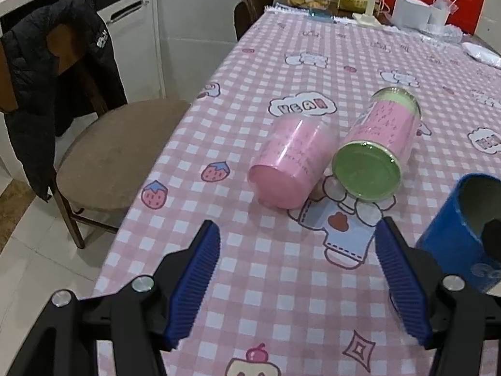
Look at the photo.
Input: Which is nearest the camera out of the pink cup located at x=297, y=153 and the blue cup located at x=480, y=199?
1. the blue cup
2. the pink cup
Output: 1.
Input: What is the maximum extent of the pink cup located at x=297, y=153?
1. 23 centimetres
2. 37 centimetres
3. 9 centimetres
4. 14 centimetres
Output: 3.
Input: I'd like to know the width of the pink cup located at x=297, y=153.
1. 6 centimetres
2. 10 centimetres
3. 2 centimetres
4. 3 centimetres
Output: 1.
